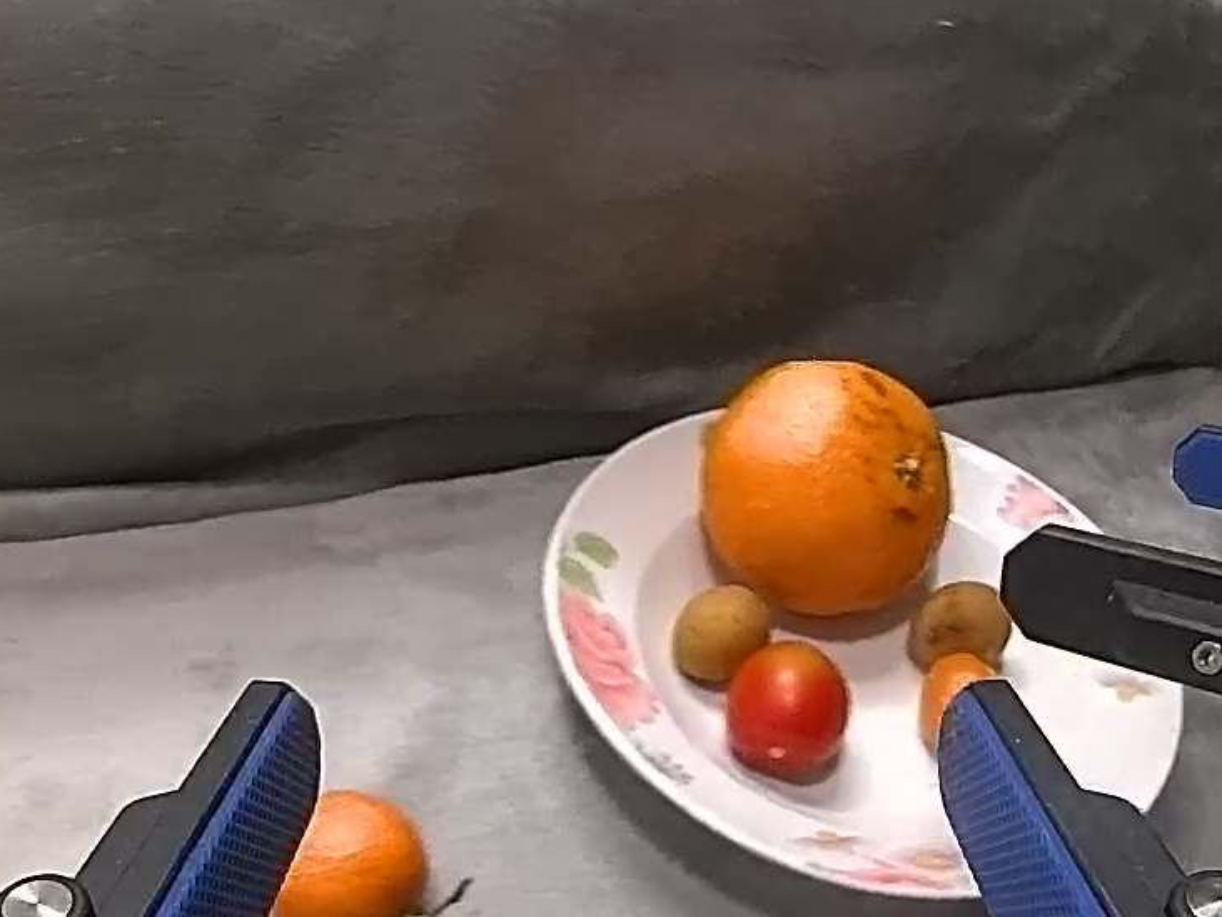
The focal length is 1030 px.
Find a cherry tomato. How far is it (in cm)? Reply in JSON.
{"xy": [783, 704], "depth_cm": 24.0}
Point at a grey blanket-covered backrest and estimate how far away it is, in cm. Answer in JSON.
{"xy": [236, 131], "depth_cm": 23.2}
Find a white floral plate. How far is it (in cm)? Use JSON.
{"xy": [626, 553], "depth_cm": 28.5}
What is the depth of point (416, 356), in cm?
29.5
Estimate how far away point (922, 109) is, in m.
0.317
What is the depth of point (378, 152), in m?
0.249
